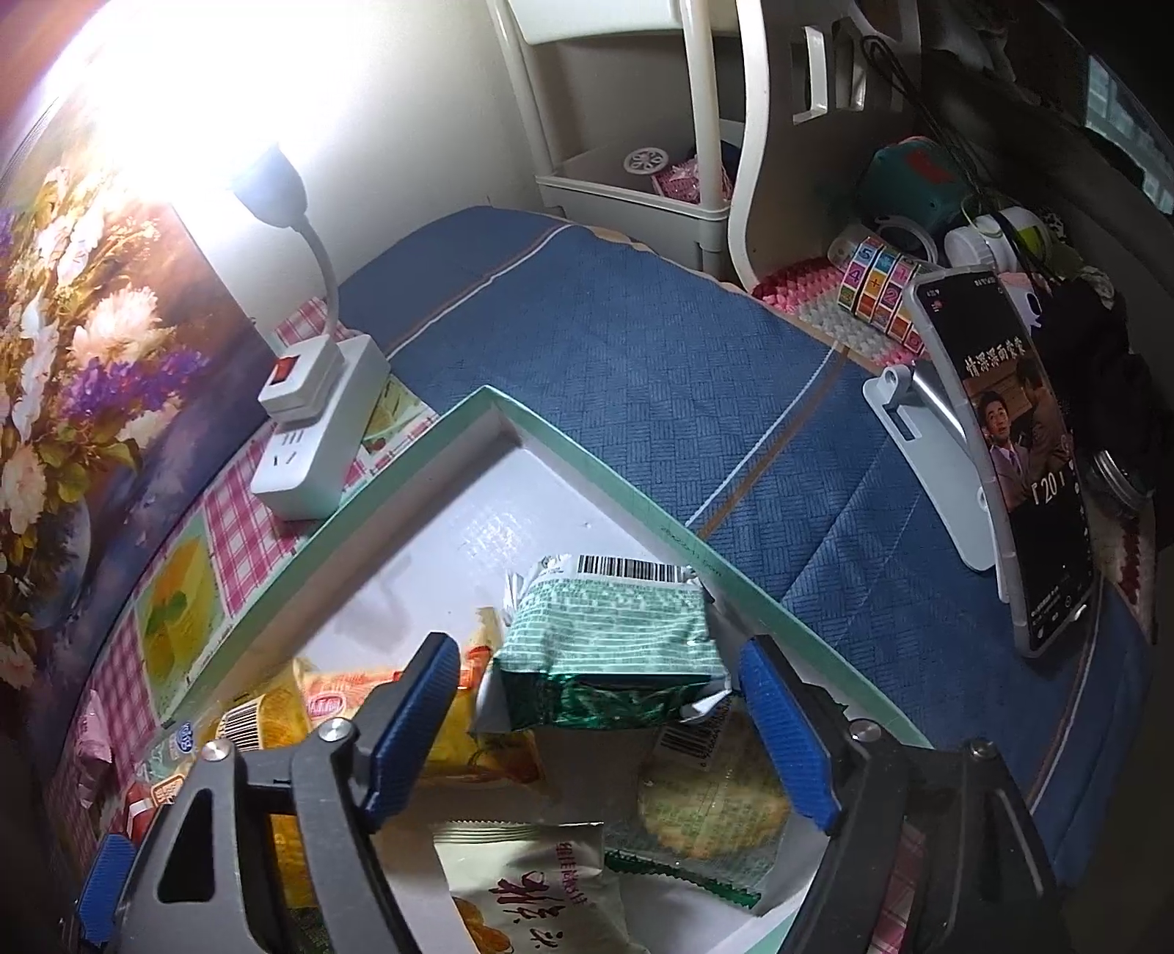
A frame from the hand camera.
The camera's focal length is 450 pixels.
1. How far back from the lens is the pale green packet at (x=609, y=643)? [millimeters]
117 mm.
2. Ignore everything else; how wide is the pale green packet at (x=609, y=643)? [millimeters]
57 mm.
